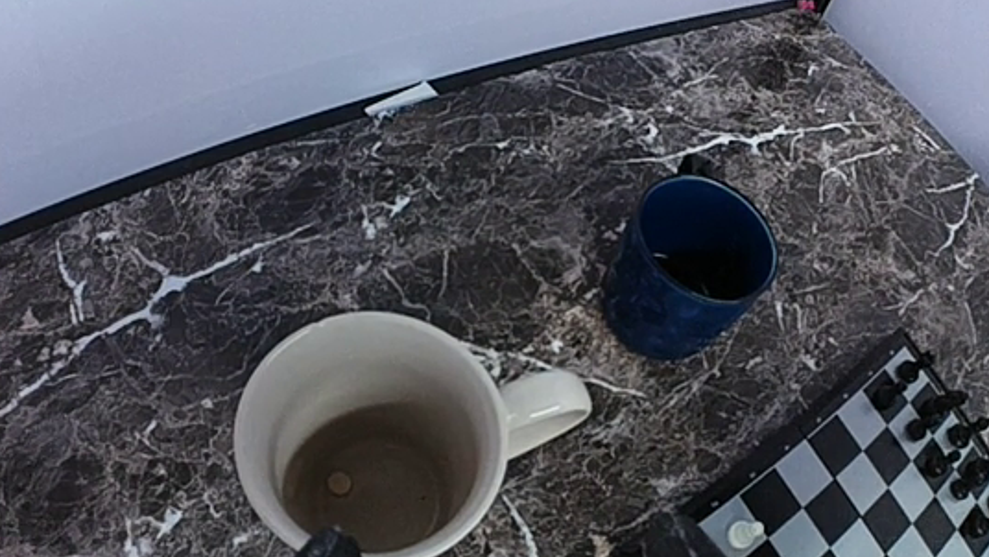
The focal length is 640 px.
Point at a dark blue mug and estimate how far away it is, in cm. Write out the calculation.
Pixel: (698, 253)
Opposite edges: (618, 339), (744, 198)
Span in the image = sqrt((744 - 618)**2 + (339 - 198)**2) = 189 px
Actual span ~ 11.5 cm
Depth = focal length * actual span / span in the image = 640 * 11.5 / 189 = 38.9 cm
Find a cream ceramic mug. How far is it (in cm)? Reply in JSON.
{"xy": [373, 428], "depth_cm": 30.4}
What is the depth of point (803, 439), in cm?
34.5
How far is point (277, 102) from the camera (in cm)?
45.7
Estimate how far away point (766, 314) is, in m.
0.42
